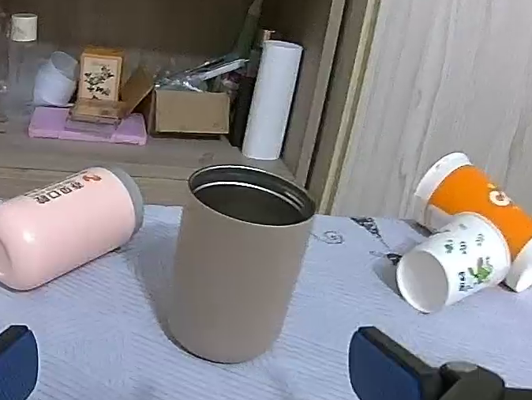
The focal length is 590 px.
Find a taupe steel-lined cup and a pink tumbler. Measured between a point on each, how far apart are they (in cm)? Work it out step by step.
Taupe steel-lined cup: at (248, 220), depth ~ 33.0 cm
Pink tumbler: at (46, 232), depth ~ 36.2 cm
Gap in the image plane ~ 12.3 cm
Depth gap = 36.2 - 33.0 = 3.2 cm
Total distance = sqrt(gap in the image plane**2 + depth gap**2) = sqrt(12.3**2 + 3.2**2) = 12.7 cm
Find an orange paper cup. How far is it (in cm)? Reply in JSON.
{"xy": [454, 185], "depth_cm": 50.9}
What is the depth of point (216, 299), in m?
0.324
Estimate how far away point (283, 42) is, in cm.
82.3
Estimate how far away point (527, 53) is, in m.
0.711
